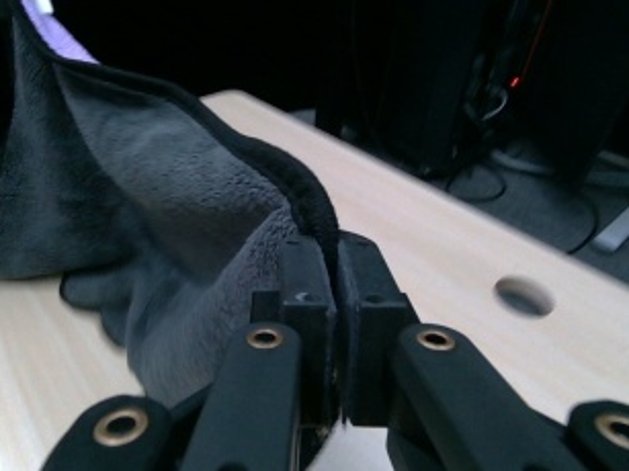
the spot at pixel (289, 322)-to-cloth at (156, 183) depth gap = 4.9 inches
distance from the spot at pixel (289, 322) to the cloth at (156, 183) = 5.8 inches
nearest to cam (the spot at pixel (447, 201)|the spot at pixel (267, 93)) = the spot at pixel (447, 201)
